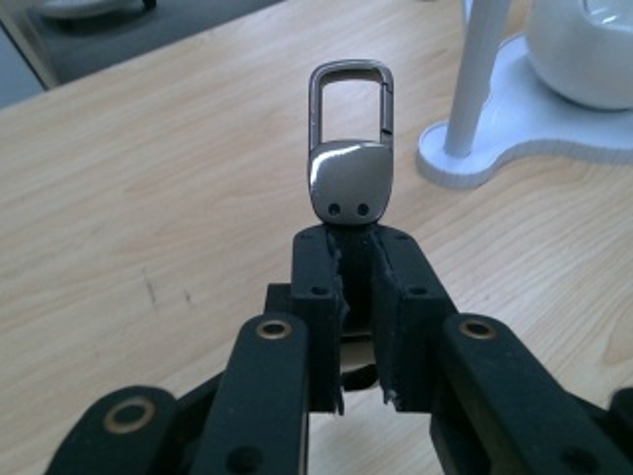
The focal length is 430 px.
What's the range from the camera to the spot at pixel (576, 284)? Report lengths in metres.
Answer: About 0.267 m from the camera.
Which is the more distant of the metal clip at (347, 149) and the spot at pixel (123, 54)?
Answer: That would be the spot at pixel (123, 54).
closer one? the spot at pixel (208, 299) / the spot at pixel (452, 90)
Answer: The spot at pixel (208, 299) is nearer the lens.
distance from camera to the spot at pixel (539, 319)? Report lengths in metres.
Answer: I'd estimate 0.256 m.
Compute the depth of the spot at pixel (457, 303) in camera coordinates. Report lengths in metres.
Answer: I'd estimate 0.264 m.
The spot at pixel (477, 230) is less than 0.61 m from camera, true?
Answer: Yes
